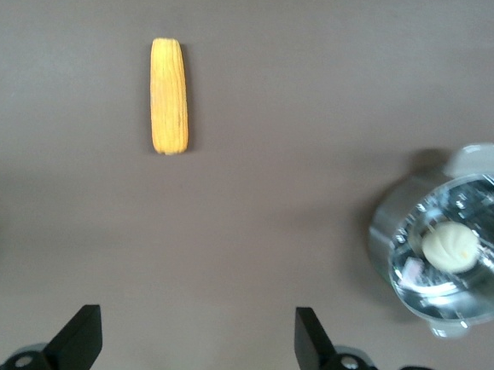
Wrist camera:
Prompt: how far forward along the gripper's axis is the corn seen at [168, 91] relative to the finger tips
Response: 303 mm from the fingertips.

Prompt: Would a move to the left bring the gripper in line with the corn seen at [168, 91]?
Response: yep

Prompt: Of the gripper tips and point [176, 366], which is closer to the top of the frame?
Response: The gripper tips are nearer the top of the frame than point [176, 366].

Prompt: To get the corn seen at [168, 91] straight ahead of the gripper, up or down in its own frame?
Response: The gripper should go up.

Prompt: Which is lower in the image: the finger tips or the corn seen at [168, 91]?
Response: In the image, the finger tips appear lower than the corn seen at [168, 91].

